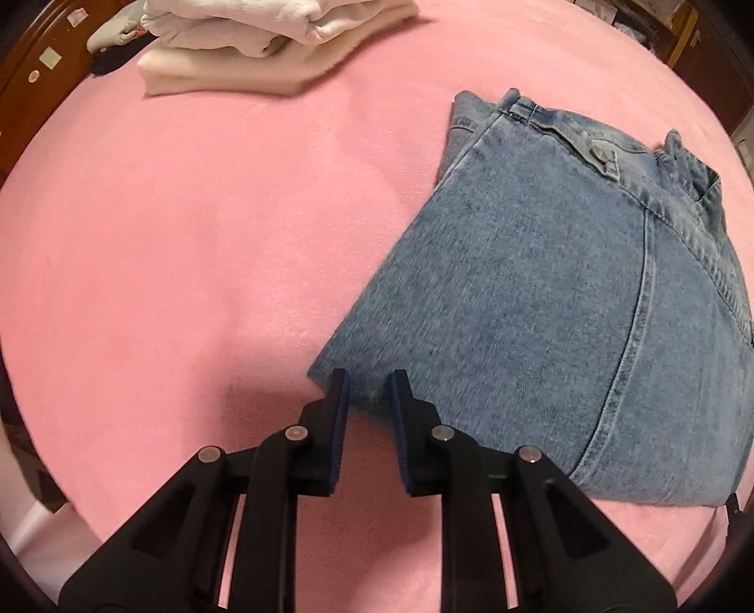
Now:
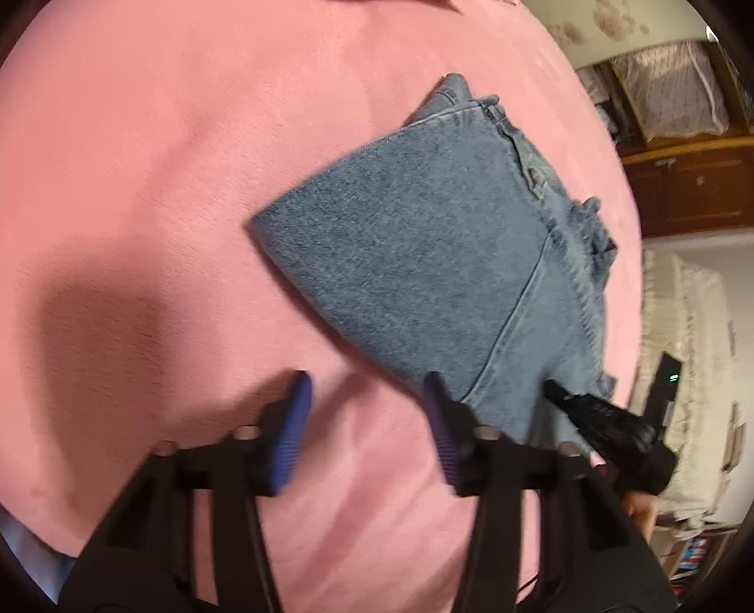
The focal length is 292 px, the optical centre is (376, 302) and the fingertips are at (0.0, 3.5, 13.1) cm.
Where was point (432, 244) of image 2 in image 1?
[499, 324]
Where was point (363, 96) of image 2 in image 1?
[378, 181]
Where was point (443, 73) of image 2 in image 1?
[450, 98]
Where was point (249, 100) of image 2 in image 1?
[267, 259]
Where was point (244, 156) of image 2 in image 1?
[286, 316]
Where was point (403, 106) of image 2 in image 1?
[424, 166]
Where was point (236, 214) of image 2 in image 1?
[299, 369]
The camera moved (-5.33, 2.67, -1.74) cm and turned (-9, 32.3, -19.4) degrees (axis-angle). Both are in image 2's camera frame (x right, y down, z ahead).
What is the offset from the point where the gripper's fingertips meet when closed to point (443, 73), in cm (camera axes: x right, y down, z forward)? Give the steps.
In image 1: (450, 98)
Lens distortion: large, but it has little effect on this depth
Corrected for the turn = (450, 98) rotated by (9, -32.3, 19.4) degrees = (361, 46)
Parallax in x = 361 - 443 = -82 px
Pixels from centre = 361 - 376 = -15 px
Depth = (focal length · move right - pixels from centre · move ahead) / parallax = (292 · (-5.33) - (-15) · (-1.74)) / (-82) = (-1556.36 - 26.1) / (-82) = -1582.46 / (-82) = 19.3 cm
Right of the camera ≈ 6.0 cm
Down from the camera ≈ -20.2 cm
Offset = (right, down, depth) - fingertips = (6.0, -20.2, 19.3) - (0.0, 3.5, 13.1) = (6.0, -23.7, 6.2) cm
Is that point where the fingertips would close? no
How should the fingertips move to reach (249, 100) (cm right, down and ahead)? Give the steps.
In image 1: (267, 259)
Lens distortion: too large to triangulate
Estimated depth ≈ 11.5 cm
Right of the camera ≈ -6.6 cm
Down from the camera ≈ -10.6 cm
Offset = (right, down, depth) - fingertips = (-6.6, -10.6, 11.5) - (0.0, 3.5, 13.1) = (-6.6, -14.1, -1.6) cm
Is that point where the fingertips would close? no
